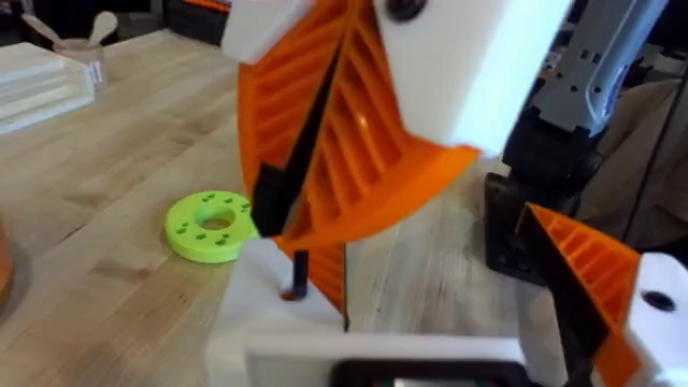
- further back: the spot at <238, 28> or the spot at <156, 276>: The spot at <156, 276>.
- viewer distance to the spot at <476, 74>: 9.4 centimeters.
- the spot at <39, 221> depth (from camera): 36.4 centimeters.
- the spot at <547, 170> distance from viewpoint: 42.1 centimeters.
- the spot at <559, 127> camera distance: 40.8 centimeters.
